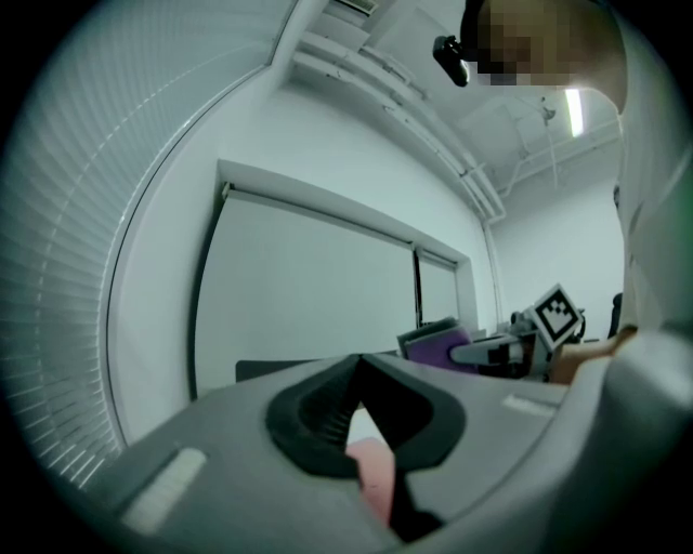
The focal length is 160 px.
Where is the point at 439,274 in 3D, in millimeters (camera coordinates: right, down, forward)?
(893, -5, 1544)

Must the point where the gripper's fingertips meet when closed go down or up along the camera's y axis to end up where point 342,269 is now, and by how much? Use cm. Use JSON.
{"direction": "up", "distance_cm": 8.1}

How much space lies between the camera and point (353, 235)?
103.4 cm

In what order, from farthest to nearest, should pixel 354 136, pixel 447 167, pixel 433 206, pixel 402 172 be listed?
pixel 447 167 → pixel 433 206 → pixel 402 172 → pixel 354 136

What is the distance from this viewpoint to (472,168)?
149.1 cm

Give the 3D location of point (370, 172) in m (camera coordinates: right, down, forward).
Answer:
(0.137, -0.713, 1.025)

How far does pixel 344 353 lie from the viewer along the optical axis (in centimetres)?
83.1

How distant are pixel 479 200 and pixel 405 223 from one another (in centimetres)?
193.8

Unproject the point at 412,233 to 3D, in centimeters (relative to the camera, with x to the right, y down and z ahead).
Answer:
(46.6, -31.9, 118.8)

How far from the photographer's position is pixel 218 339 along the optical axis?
0.554 meters

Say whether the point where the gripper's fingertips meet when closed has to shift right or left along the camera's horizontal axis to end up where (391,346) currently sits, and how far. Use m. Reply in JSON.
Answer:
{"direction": "right", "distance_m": 0.256}

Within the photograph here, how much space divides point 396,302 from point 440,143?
168.0cm

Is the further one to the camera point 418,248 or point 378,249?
point 418,248

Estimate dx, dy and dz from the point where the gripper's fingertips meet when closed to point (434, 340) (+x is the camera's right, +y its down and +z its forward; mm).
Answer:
(120, 47, 115)

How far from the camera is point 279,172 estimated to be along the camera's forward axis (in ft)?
2.242

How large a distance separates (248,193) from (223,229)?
10.09 inches

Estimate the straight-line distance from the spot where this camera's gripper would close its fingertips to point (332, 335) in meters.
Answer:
0.768

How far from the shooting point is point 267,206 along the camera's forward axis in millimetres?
787

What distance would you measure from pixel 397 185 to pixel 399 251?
523mm

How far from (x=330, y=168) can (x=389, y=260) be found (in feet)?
2.351

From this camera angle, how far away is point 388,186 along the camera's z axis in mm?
1085

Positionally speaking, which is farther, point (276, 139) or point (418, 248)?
point (418, 248)

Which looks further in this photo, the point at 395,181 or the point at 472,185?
the point at 472,185

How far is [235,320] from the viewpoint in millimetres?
609

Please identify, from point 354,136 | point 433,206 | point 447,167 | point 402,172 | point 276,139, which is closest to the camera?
point 276,139

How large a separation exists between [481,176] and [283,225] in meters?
2.313

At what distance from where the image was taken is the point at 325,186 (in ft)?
2.626
